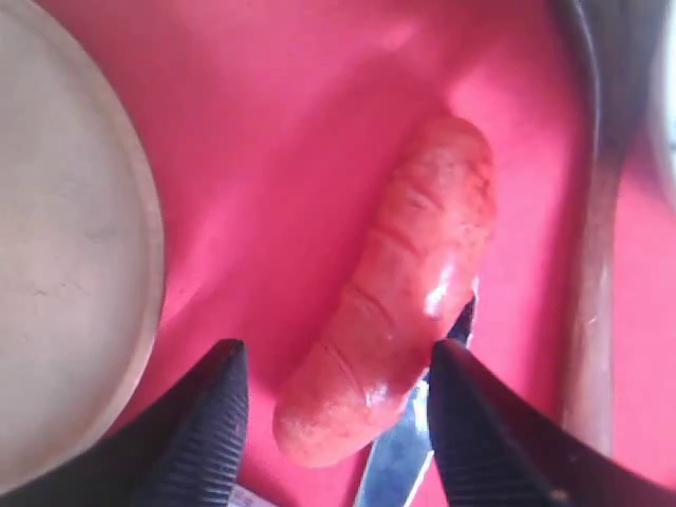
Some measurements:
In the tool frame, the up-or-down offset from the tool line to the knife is four centimetres down.
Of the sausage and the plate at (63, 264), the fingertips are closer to the sausage.
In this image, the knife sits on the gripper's right.
